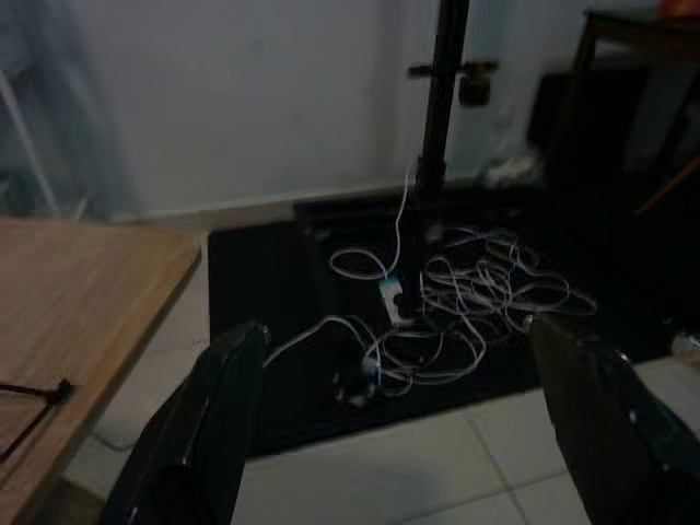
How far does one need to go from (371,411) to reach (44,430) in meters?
0.80

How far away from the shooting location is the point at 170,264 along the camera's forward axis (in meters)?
0.32

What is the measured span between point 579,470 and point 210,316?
1.18 m

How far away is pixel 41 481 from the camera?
200mm

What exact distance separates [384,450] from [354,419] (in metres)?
0.09

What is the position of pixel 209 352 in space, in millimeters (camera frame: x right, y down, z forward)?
(-30, 18, 91)

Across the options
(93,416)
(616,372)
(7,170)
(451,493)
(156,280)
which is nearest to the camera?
(616,372)

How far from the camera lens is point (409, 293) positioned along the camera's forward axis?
3.995ft

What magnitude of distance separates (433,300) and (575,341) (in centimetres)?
112.6

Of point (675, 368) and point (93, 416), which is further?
point (675, 368)

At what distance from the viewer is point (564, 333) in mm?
99

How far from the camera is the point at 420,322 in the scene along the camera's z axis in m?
1.14

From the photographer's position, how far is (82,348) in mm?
259

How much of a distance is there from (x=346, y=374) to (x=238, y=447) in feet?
2.86

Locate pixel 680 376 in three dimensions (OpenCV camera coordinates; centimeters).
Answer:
(75.2, 26.2, 103.6)

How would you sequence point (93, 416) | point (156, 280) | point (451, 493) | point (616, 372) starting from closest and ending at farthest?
point (616, 372) → point (93, 416) → point (156, 280) → point (451, 493)

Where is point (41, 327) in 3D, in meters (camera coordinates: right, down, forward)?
(-0.194, 0.039, 0.274)

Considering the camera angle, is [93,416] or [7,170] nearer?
[93,416]

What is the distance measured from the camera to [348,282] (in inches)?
49.72

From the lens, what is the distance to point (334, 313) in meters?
1.03

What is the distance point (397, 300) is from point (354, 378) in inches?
12.83

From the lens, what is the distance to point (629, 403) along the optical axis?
75 mm

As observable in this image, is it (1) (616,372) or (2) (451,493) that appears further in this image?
(2) (451,493)
